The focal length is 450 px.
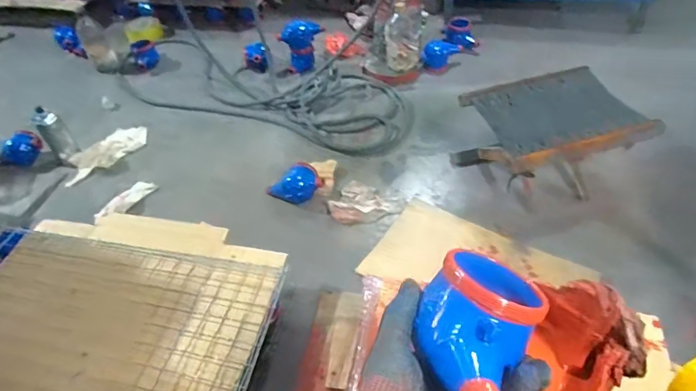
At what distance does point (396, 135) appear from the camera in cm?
130.1

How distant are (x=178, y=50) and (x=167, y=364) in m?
1.229

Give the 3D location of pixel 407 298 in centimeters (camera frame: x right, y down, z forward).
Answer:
(4.5, 7.9, 34.2)

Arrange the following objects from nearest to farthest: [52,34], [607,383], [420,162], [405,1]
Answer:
[607,383] < [420,162] < [405,1] < [52,34]

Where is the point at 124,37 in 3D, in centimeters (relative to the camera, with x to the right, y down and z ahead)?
(-89.1, -63.2, 179.6)

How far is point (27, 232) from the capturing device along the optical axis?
1.005m

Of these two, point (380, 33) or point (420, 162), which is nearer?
point (420, 162)

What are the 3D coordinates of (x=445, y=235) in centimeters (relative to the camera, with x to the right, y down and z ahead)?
(23.1, 9.5, 106.5)

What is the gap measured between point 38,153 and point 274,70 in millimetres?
758

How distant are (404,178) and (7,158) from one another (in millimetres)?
1126

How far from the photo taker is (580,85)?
3.522ft

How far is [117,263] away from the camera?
3.021 feet

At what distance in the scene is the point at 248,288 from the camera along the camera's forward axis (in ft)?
2.806

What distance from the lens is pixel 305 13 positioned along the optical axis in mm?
1835

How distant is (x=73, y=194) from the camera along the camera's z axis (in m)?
1.232

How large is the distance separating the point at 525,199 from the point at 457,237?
18.3 cm

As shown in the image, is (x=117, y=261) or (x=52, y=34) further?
(x=52, y=34)

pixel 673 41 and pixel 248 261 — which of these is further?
pixel 673 41

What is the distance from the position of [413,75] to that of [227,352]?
106.4 cm

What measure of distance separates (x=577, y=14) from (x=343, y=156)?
110.2 cm

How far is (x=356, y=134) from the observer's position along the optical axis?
4.342ft

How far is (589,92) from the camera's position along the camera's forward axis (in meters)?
1.064

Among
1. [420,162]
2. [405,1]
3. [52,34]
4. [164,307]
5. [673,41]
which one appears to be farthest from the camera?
[52,34]
